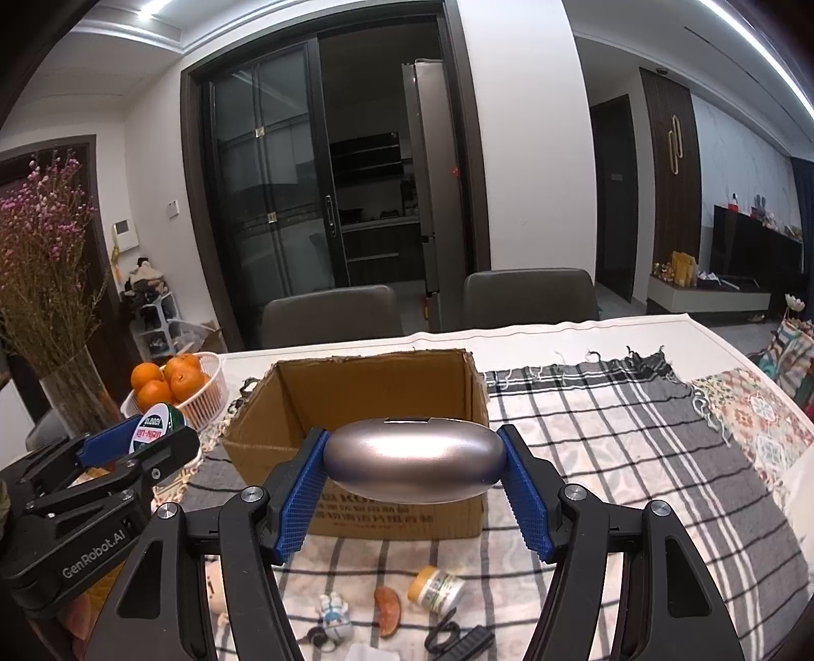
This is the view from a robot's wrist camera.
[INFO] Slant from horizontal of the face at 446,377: 89°
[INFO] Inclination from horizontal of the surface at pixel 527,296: 59°
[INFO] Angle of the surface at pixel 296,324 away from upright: 22°
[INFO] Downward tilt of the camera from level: 24°
